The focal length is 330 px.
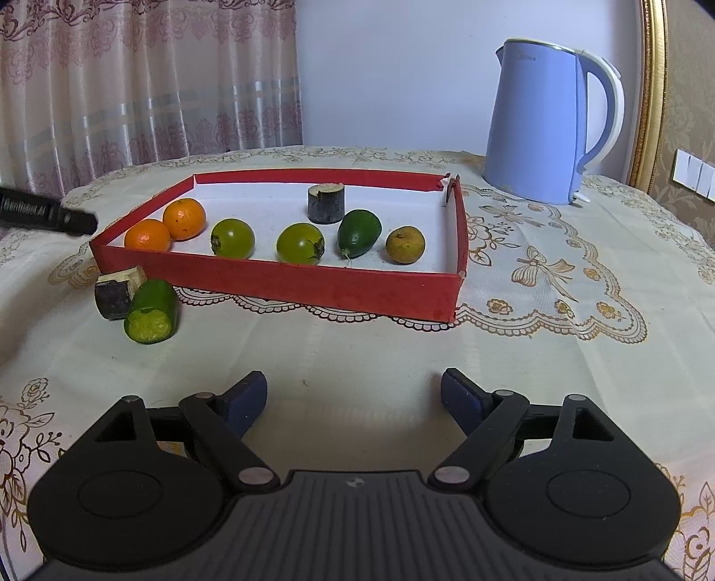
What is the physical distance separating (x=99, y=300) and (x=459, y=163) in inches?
20.86

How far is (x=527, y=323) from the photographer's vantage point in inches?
7.69

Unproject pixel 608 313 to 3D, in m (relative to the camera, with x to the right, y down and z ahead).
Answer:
(0.193, 0.013, 0.201)

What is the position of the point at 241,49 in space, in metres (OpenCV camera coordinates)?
(-0.412, -0.909, 0.928)

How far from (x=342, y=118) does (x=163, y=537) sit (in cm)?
131.4

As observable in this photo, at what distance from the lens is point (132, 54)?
62.8 centimetres

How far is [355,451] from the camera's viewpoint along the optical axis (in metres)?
0.131

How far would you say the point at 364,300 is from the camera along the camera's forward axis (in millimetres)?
197

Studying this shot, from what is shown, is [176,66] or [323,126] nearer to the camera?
[176,66]

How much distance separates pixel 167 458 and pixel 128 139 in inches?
41.78

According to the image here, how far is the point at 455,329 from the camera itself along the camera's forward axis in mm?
193

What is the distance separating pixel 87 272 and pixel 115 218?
0.159 m

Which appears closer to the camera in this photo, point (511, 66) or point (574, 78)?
point (574, 78)

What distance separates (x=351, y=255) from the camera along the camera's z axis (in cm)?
24.8

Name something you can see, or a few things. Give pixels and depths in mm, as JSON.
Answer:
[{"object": "worktop", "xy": [358, 349], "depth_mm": 182}, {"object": "red box", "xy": [313, 291], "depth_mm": 200}, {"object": "dark stub", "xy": [117, 293], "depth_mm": 185}, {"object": "blue kettle", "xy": [550, 125], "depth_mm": 337}, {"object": "curtain", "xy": [134, 81], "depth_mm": 684}, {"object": "dark green egg-shaped fruit", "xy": [360, 233], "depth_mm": 246}]

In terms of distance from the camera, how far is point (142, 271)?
205mm

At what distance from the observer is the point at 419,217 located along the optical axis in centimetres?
31.1

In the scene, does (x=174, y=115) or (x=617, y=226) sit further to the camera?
(x=174, y=115)
